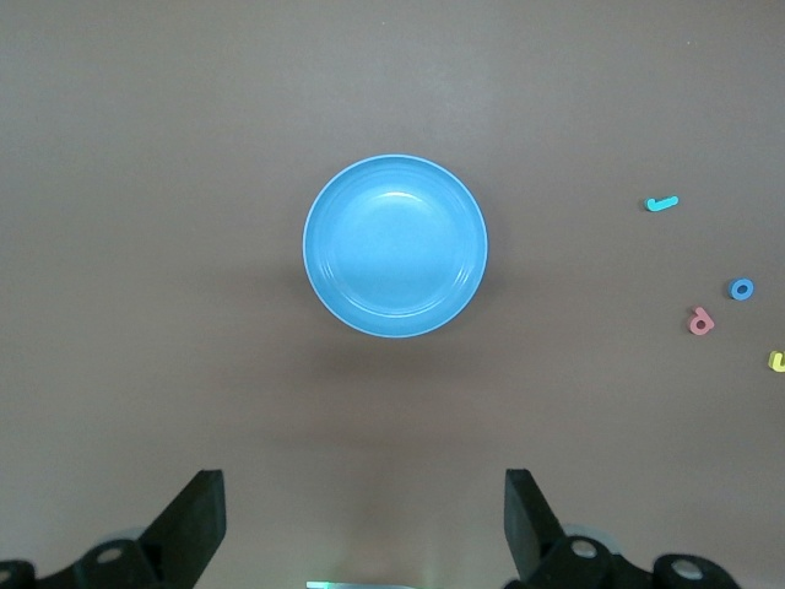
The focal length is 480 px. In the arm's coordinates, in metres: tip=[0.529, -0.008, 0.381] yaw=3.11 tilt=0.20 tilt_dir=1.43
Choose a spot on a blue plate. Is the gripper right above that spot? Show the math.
Blue plate: at (395, 246)
Spot straight below the gripper: (393, 258)
Offset right in the image ~ 0.002 m
Offset up in the image ~ 0.014 m
Image right, in the arm's axes = (cos(yaw), sin(yaw)) = (cos(3.11), sin(3.11)) = (-1.000, 0.032)
Image up, in the arm's axes = (-sin(yaw), cos(yaw)) = (-0.032, -1.000)
Move = offset right * image right + offset up * image up = 0.002 * (-1.000, 0.032) + 0.014 * (-0.032, -1.000) = (-0.002, -0.014) m
Goal = tip + move = (0.529, -0.008) + (-0.002, -0.014) = (0.527, -0.022) m
Length of the move = sqrt((-0.002)**2 + (-0.014)**2) = 0.014 m
Lined up (within 0.02 m)? 0.014 < 0.02, so yes
